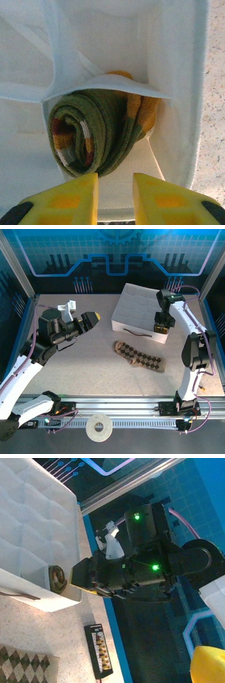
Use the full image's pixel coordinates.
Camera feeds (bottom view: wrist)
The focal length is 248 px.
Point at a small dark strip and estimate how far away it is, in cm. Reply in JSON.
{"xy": [100, 650], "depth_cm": 68.4}
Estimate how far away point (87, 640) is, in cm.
68.1
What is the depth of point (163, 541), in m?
0.38
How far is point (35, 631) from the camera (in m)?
0.55
